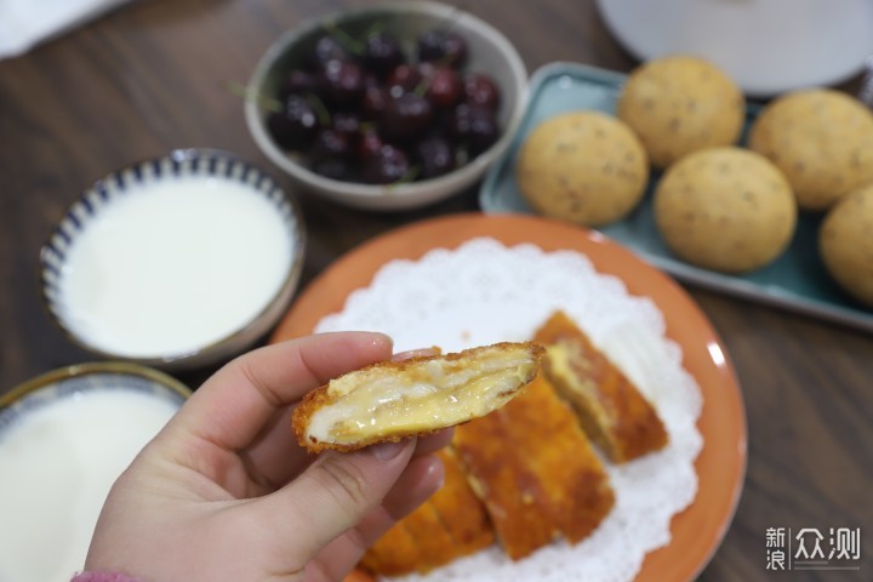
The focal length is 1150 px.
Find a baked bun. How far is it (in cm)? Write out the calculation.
Location: (414, 395)
Endpoints: (295, 427), (540, 359)
Span in pixels = sqrt((540 - 295)^2 + (427 - 359)^2) = 254 px
Actual span: about 8.2 cm
Depth = focal length * actual span / span in pixels = 1150 * 8.2 / 254 = 37.1 cm
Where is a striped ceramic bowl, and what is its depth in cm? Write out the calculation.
Location: (173, 261)
Endpoints: (43, 297), (302, 224)
Span in pixels = sqrt((302 - 43)^2 + (297 - 224)^2) = 269 px
Actual span: about 12.1 cm
Depth = focal length * actual span / span in pixels = 1150 * 12.1 / 269 = 51.7 cm
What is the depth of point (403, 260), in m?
0.525
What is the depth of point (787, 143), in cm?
51.6
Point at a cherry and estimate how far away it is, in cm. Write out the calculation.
Location: (294, 124)
Endpoints: (281, 147), (304, 100)
Span in pixels = sqrt((304 - 281)^2 + (147 - 100)^2) = 52 px
Actual span: about 2.5 cm
Depth = focal length * actual span / span in pixels = 1150 * 2.5 / 52 = 55.3 cm
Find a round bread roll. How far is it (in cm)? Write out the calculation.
Location: (725, 210)
Endpoints: (655, 197), (796, 223)
Span in pixels = sqrt((796 - 655)^2 + (223 - 197)^2) = 143 px
Actual span: about 6.2 cm
Depth = focal length * actual span / span in pixels = 1150 * 6.2 / 143 = 49.9 cm
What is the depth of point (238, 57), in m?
0.628
